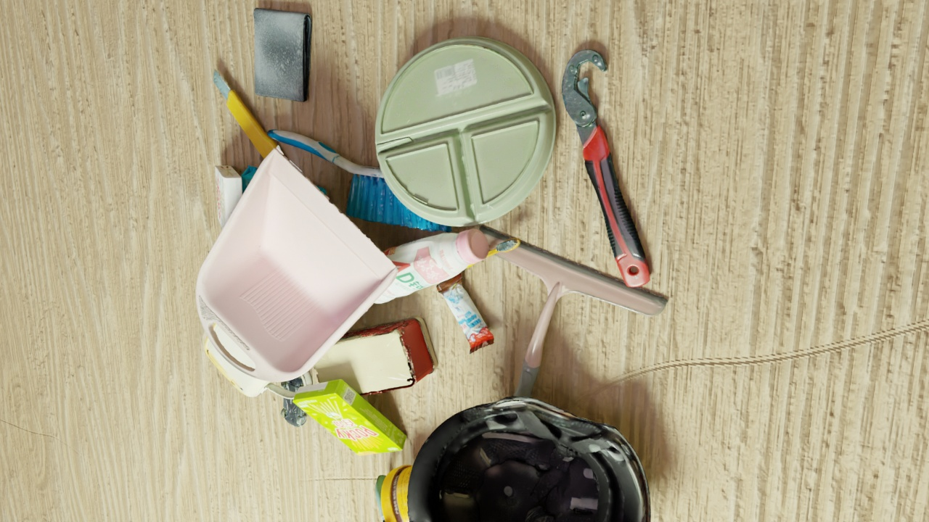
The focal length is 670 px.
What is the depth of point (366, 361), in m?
0.893
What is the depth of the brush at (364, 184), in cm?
89.9
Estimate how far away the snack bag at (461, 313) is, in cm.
87.1
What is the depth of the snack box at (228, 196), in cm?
97.2
